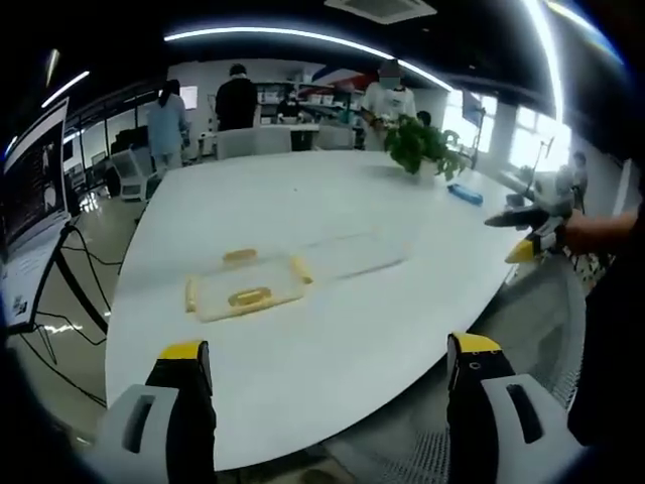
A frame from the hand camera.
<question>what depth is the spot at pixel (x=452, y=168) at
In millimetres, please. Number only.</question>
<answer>826</answer>
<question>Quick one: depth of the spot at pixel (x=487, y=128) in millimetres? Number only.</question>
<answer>3369</answer>
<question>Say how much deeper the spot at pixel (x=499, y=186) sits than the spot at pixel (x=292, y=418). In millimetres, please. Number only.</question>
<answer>1148</answer>
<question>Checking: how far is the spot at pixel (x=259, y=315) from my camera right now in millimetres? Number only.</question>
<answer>278</answer>
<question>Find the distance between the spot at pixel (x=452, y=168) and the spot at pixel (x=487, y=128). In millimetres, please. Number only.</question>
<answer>4589</answer>
